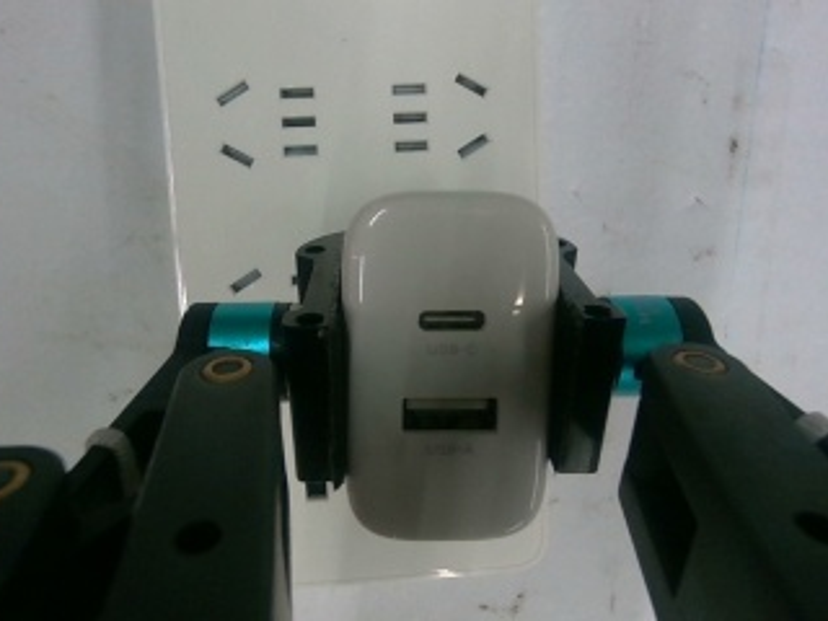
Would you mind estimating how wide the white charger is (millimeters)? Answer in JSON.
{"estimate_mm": 33}

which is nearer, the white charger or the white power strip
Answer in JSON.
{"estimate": "white charger"}

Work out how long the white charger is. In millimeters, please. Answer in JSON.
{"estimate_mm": 60}

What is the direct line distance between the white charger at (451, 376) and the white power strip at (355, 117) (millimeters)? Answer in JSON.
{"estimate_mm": 67}

